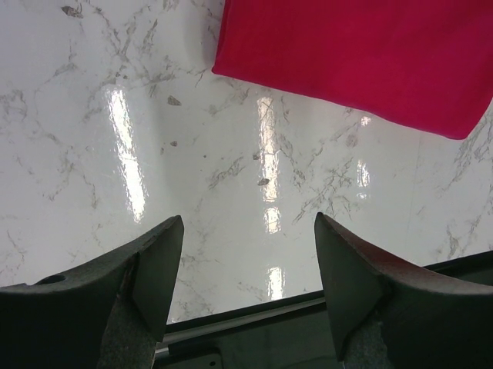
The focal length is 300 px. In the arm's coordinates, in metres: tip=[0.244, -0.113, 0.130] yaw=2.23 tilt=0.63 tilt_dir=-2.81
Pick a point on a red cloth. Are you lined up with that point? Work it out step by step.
Red cloth: at (410, 61)
Spot straight below the gripper: (216, 169)
Error right in the picture ~ 0.161 m
Error up in the picture ~ 0.089 m
Picture right, in the arm's axes = (cos(yaw), sin(yaw)) = (cos(2.23), sin(2.23)) = (-0.612, 0.790)
Picture up, in the arm's axes = (-sin(yaw), cos(yaw)) = (-0.790, -0.612)
Move = error right * picture right + error up * picture up = 0.161 * (-0.612, 0.790) + 0.089 * (-0.790, -0.612) = (-0.169, 0.073) m
Goal = tip + move = (0.244, -0.113) + (-0.169, 0.073) = (0.075, -0.040) m
Distance to move = sqrt((-0.169)**2 + 0.073**2) = 0.184 m
Lined up (within 0.02 m)? 0.184 >= 0.02, so no
